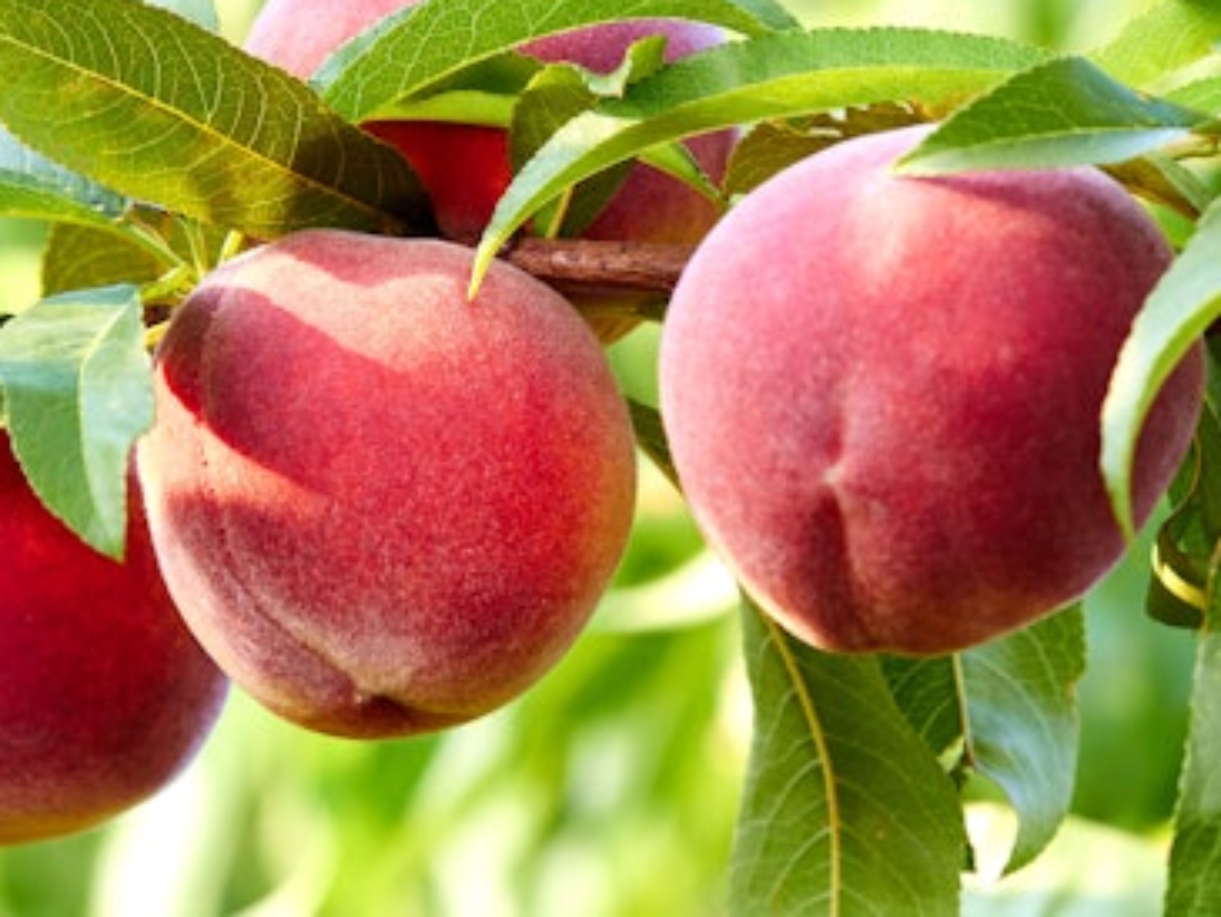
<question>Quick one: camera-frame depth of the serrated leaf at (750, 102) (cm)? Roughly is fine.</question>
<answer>52 centimetres</answer>
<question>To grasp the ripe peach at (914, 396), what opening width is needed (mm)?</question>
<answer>70 millimetres</answer>
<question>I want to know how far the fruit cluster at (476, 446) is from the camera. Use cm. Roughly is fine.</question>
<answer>54 centimetres</answer>
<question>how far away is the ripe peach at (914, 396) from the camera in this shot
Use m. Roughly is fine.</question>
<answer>0.49 metres</answer>
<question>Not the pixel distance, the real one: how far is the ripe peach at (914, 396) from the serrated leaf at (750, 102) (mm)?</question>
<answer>54 millimetres</answer>
